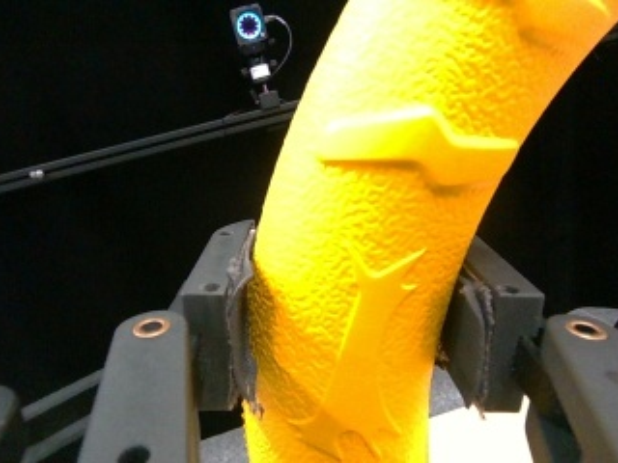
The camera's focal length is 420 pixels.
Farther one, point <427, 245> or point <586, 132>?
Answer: point <586, 132>
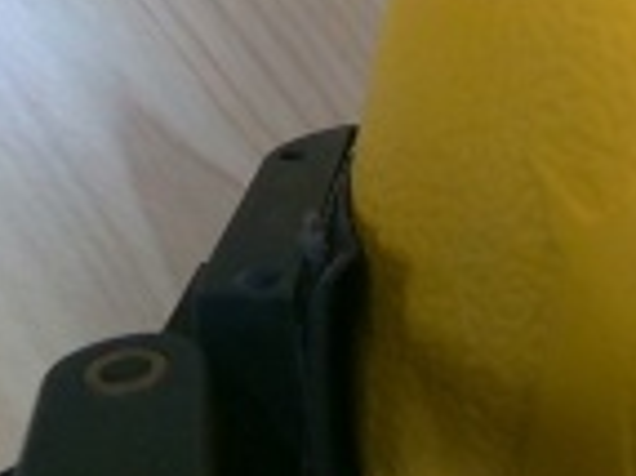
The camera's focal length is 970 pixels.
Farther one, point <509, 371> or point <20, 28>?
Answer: point <20, 28>
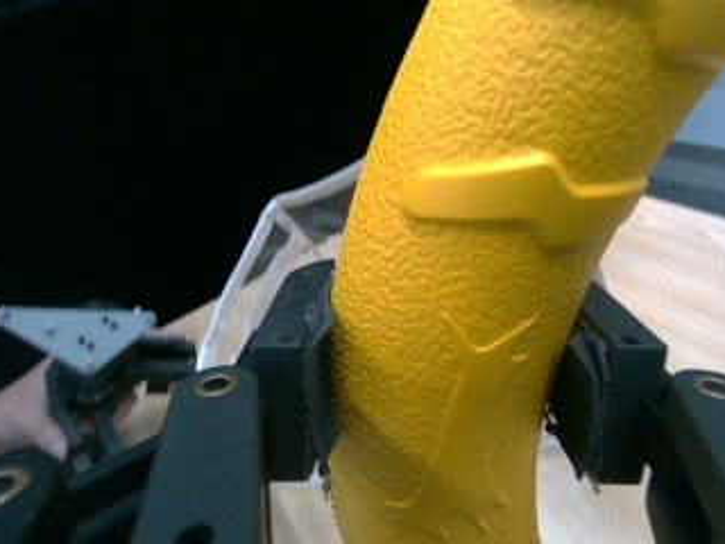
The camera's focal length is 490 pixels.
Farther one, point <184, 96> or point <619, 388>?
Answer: point <184, 96>
